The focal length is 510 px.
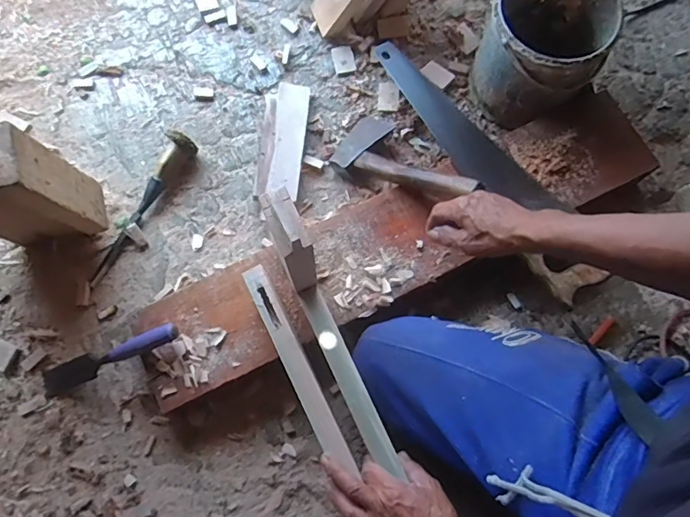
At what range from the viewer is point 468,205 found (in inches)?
22.93

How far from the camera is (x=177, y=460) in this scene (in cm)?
73.3

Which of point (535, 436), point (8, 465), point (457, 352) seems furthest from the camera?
point (8, 465)

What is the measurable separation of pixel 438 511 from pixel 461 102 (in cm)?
64.2

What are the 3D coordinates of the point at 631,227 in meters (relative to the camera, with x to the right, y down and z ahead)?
(0.259, -0.028, 0.458)

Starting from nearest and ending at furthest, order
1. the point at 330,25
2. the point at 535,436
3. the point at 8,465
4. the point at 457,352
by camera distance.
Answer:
the point at 535,436 → the point at 457,352 → the point at 8,465 → the point at 330,25

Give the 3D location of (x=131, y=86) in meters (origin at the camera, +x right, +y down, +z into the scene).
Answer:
(-0.374, -0.303, 0.887)

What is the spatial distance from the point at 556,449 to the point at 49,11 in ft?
3.499

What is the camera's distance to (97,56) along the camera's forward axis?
898 mm

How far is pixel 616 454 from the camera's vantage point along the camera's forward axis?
1.455ft

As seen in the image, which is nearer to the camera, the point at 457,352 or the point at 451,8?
the point at 457,352

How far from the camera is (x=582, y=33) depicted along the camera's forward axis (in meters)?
0.811

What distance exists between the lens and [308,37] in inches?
35.92

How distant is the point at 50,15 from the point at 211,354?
0.701m

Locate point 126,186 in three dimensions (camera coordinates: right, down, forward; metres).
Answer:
(-0.363, -0.120, 0.839)

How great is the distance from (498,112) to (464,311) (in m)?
0.332

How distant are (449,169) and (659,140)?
1.277 feet

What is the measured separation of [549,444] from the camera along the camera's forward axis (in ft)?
1.647

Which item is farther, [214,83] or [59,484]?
[214,83]

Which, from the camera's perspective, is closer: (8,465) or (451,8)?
(8,465)

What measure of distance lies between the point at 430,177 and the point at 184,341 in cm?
41.5

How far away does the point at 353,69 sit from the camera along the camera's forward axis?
89.2 centimetres

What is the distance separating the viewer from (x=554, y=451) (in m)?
0.497
